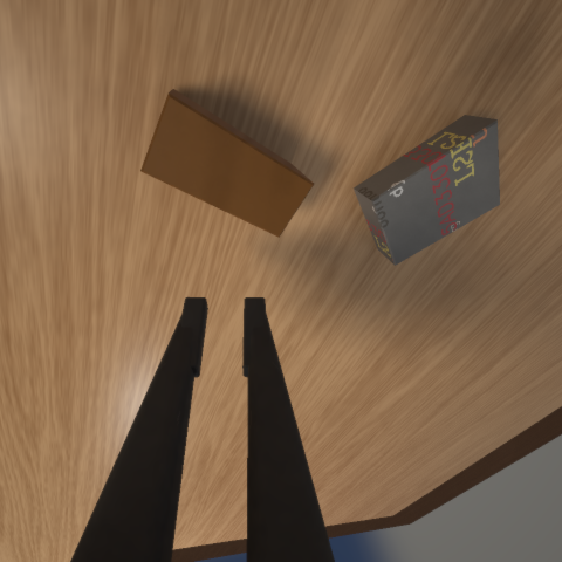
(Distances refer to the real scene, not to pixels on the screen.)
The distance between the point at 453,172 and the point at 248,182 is 4.3 in.
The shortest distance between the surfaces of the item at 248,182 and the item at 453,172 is 1.6 in.
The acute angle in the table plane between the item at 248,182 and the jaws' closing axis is 30 degrees.
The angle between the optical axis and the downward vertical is 39 degrees.
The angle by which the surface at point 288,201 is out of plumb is 90 degrees.
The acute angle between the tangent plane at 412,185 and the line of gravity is 89 degrees.
